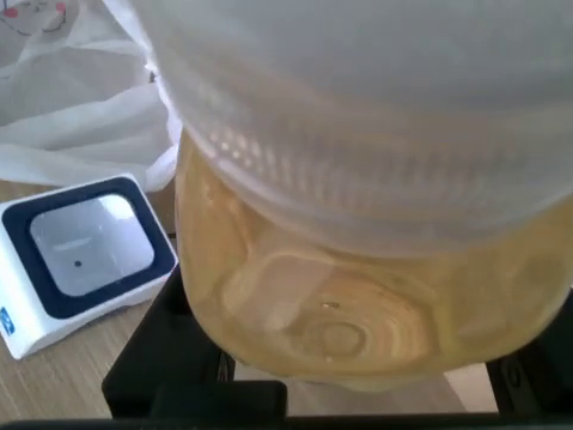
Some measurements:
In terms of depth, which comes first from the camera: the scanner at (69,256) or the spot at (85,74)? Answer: scanner at (69,256)
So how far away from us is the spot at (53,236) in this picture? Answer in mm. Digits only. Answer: 276
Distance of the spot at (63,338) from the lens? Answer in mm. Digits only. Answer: 305
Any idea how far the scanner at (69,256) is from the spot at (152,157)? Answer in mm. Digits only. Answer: 149
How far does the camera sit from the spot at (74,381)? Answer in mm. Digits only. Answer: 298
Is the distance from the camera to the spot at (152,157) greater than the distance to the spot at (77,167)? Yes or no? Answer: Yes.
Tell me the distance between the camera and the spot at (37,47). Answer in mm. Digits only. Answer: 390
